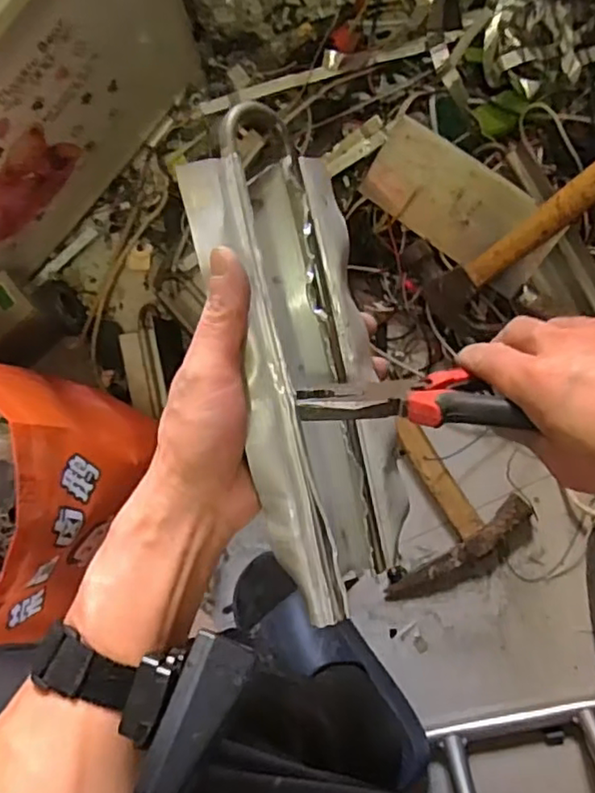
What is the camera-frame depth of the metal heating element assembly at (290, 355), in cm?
35.7
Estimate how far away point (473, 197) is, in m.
0.671
